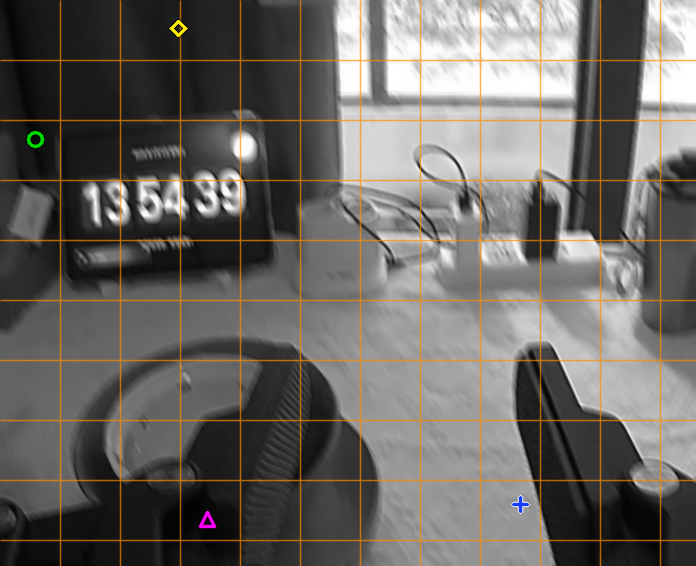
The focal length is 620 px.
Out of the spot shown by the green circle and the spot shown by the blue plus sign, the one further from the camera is the spot shown by the green circle.
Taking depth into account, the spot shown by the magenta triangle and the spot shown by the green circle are 0.81m apart.
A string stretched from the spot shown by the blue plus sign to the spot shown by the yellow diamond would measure 0.60m.
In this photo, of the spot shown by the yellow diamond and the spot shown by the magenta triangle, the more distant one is the spot shown by the yellow diamond.
